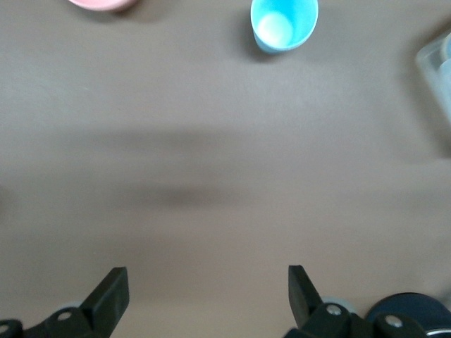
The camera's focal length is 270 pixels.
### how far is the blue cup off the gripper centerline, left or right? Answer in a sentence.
The lateral move that lines the hand up with the blue cup is 95mm right.

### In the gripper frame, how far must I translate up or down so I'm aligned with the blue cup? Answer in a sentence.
In the eye-in-hand camera, the up/down gap between the gripper's aim and the blue cup is 241mm up.

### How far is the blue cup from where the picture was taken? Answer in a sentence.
From the lens, the blue cup is about 389mm away.

